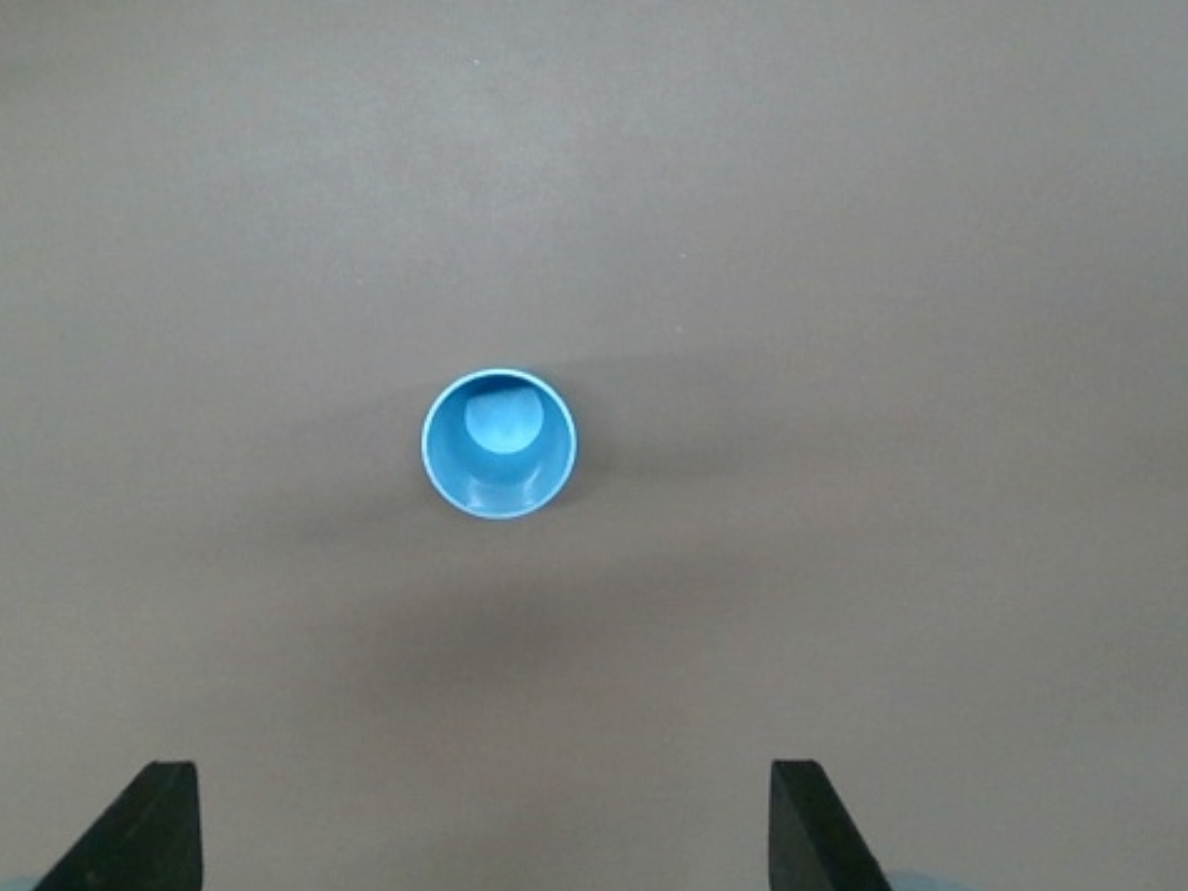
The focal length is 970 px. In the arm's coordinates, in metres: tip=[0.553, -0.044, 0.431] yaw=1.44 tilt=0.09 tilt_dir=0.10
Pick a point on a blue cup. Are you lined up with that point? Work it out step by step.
Blue cup: at (500, 443)
Where the gripper would land: (517, 400)
Error right in the picture ≈ -0.011 m
Error up in the picture ≈ -0.027 m
Picture right, in the arm's axes = (cos(yaw), sin(yaw)) = (cos(1.44), sin(1.44)) = (0.130, 0.991)
Picture up, in the arm's axes = (-sin(yaw), cos(yaw)) = (-0.991, 0.130)
Move = error right × picture right + error up × picture up = -0.011 × (0.130, 0.991) + (-0.027) × (-0.991, 0.130) = (0.025, -0.014) m
Target = tip + move = (0.553, -0.044) + (0.025, -0.014) = (0.578, -0.058) m
Length of the move = √(0.025² + (-0.014)²) = 0.029 m
Lined up (within 0.02 m)? 0.029 ≥ 0.02, so no
